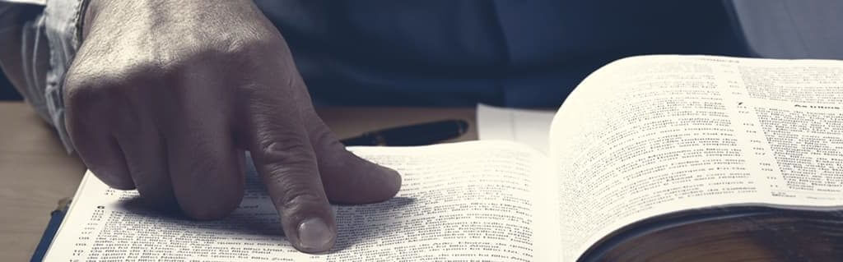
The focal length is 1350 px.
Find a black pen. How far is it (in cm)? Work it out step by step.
Pixel: (411, 135)
Endpoints: (340, 141), (468, 126)
Apparent size = sqrt((468 - 340)^2 + (141 - 126)^2) = 129 px
Real size: about 5.6 cm
Depth = focal length * real size / apparent size = 1350 * 5.6 / 129 = 58.6 cm
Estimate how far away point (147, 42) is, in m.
0.486
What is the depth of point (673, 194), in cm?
45.1
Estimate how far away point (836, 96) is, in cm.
49.3
